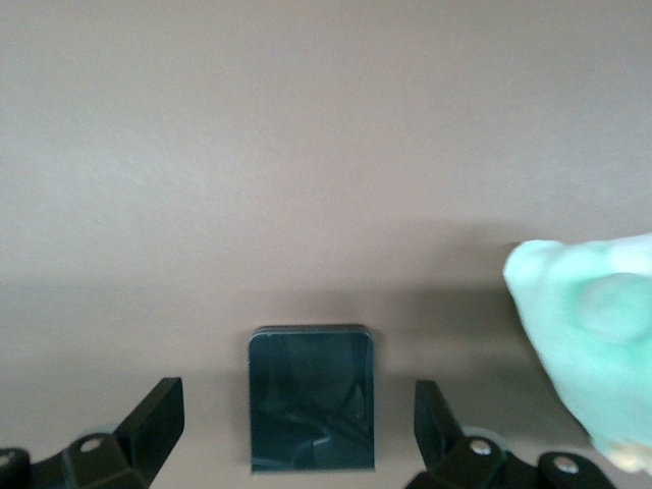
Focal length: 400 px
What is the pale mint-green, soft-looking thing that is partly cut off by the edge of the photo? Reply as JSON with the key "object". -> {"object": "plush toy"}
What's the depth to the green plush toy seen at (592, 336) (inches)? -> 6.6 in
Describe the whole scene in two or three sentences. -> A plain, pale greyish surface fills most of the view, with soft shadows across its lower half. Near the bottom, a dark, shiny rectangular object with rounded upper corners lies between two black gripper jaws. A mint-green object that looks like a plush toy is partly cut off by the right edge.
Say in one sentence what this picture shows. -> A gripper's two black jaws are on either side of a dark, glossy rectangular object on a plain pale surface, with a soft-looking mint-green object at the right edge.
